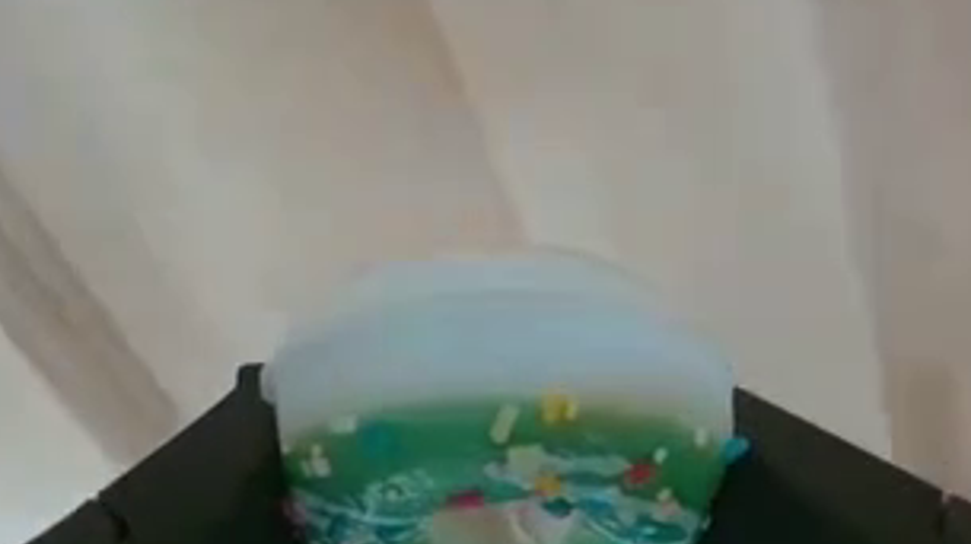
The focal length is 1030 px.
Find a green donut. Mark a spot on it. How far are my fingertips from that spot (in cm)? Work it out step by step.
Where the fingertips would meet: at (484, 406), depth: about 10.9 cm
Green donut: at (606, 472), depth: about 8.4 cm
Ahead = object depth - fingertip depth = 8.4 - 10.9 = -2.5 cm
Right of the fingertips: about 0.7 cm
Down from the fingertips: about 0.1 cm
Straight-line distance = sqrt(ahead^2 + right^2 + down^2) = sqrt((-2.5)^2 + 0.7^2 + 0.1^2) = 2.6 cm
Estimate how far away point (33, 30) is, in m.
0.132
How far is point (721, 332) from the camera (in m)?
0.154
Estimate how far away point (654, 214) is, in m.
0.142
